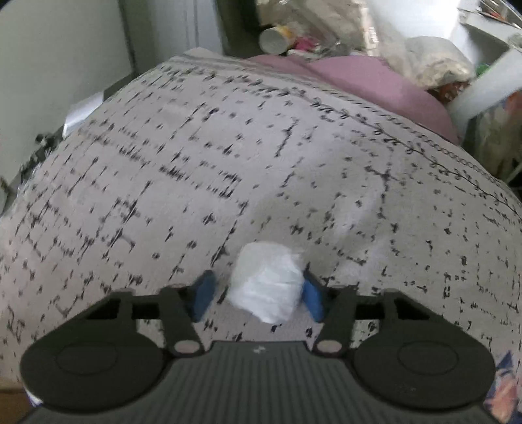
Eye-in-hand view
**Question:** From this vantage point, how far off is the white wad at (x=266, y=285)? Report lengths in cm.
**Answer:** around 12.9 centimeters

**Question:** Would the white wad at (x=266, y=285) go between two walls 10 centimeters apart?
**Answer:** yes

